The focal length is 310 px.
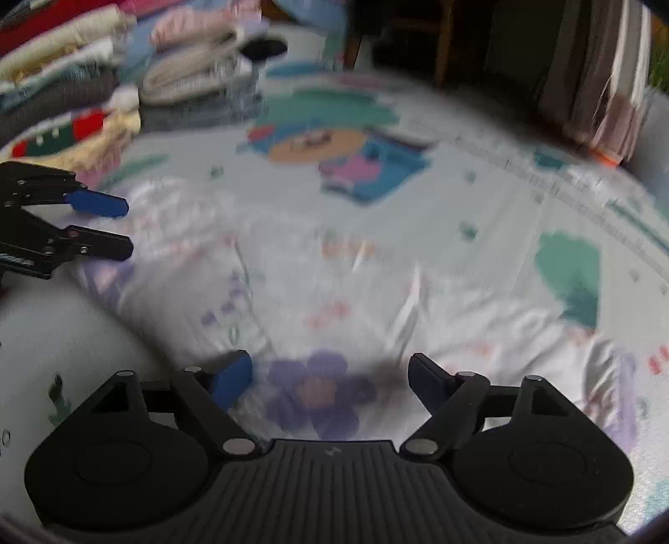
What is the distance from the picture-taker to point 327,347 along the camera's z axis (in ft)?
0.514

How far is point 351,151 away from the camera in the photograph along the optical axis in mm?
400

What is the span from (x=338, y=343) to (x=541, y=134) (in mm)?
858

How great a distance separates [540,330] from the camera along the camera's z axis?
0.168m

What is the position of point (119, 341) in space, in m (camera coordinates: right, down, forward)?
(-0.148, 0.041, 0.183)

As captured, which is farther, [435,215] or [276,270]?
[435,215]

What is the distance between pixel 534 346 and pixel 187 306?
21.3 cm

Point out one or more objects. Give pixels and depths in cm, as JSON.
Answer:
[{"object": "play mat", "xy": [481, 218], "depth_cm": 30.9}]

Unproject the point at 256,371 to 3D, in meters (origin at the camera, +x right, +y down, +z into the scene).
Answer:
(-0.034, 0.042, 0.142)

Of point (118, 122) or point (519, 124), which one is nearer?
point (118, 122)

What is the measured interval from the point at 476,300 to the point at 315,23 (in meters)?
1.071

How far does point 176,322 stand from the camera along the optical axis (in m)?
0.165

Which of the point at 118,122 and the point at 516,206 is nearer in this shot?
the point at 516,206

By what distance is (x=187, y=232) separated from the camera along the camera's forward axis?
0.709 ft

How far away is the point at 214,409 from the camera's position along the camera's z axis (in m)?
0.068

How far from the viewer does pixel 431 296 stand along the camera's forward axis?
186mm

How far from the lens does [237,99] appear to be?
430 mm

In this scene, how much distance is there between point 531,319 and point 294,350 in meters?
0.152
